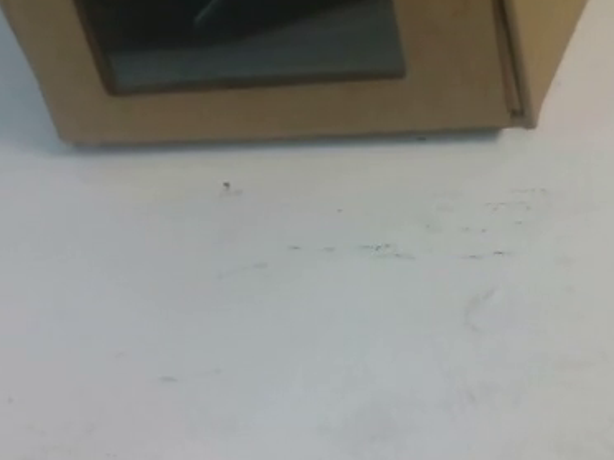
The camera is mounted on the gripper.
- Check if the point at (129, 361) is closer to camera than the point at (565, 444).
- No
- What's the camera's distance to the point at (250, 213) (cm)?
- 48.9 centimetres from the camera.
- The point at (226, 457) or the point at (56, 208), which one's closer?
- The point at (226, 457) is nearer.
- What distance is the point at (118, 312) from the camera at (cm)?
- The camera is 45.5 centimetres from the point at (118, 312).
- Check whether the distance from the camera to the point at (269, 101) is below 40 centimetres.
- No
